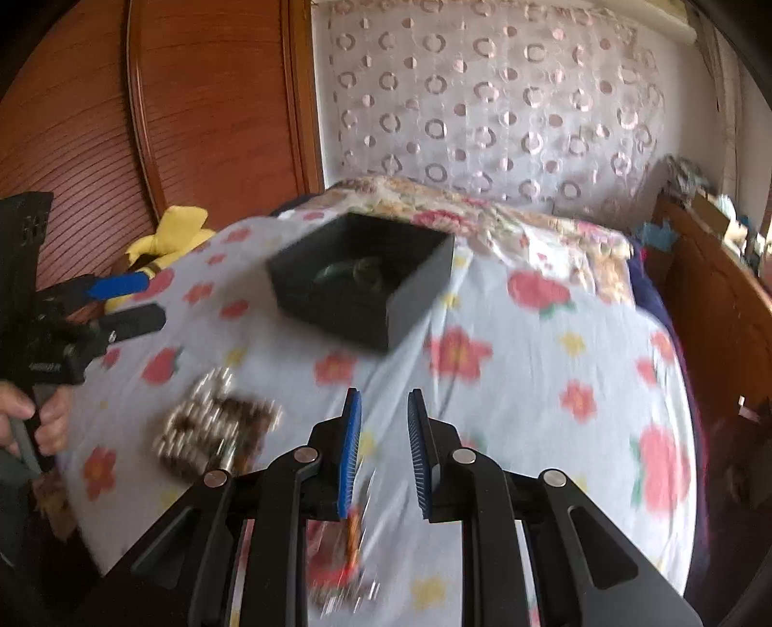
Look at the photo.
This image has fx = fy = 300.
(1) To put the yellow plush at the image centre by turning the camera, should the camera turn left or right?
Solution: Left
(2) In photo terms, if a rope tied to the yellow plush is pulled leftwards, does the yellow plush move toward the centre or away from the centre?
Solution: Away from the centre
